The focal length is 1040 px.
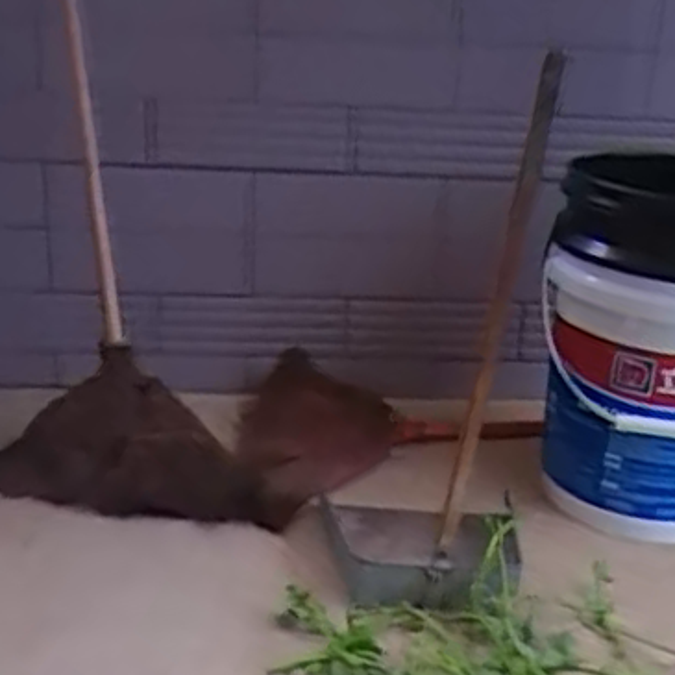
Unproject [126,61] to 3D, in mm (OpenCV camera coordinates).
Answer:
(-288, -377, 1430)

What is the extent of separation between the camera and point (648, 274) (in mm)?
1119

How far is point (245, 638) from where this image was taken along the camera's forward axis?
1123 mm

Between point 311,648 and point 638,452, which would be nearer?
point 311,648

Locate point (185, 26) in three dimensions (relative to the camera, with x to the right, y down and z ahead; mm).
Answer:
(-203, -417, 1400)

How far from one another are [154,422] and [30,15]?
0.58 meters

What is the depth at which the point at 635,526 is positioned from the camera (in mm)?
1279

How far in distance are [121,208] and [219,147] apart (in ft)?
0.69

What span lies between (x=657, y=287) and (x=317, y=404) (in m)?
0.57

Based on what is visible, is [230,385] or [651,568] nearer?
[651,568]

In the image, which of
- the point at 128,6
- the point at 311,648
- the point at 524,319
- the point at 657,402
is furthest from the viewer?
the point at 524,319

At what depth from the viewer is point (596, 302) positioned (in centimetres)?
123.9

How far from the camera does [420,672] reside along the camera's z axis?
3.395 feet

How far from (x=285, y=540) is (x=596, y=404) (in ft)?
1.33

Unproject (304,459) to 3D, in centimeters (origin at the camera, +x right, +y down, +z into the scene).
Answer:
(-4.5, 16.7, 143.0)

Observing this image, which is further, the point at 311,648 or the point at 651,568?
the point at 651,568

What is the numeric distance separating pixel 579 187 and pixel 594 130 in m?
0.22

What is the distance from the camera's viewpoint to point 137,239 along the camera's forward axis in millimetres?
1581

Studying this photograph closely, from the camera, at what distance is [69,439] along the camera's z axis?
1387 millimetres

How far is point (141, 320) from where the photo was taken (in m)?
1.63

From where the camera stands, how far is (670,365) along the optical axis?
1186 millimetres

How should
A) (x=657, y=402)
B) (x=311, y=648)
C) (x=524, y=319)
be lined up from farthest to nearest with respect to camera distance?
1. (x=524, y=319)
2. (x=657, y=402)
3. (x=311, y=648)

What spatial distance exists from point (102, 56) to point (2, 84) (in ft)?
0.49
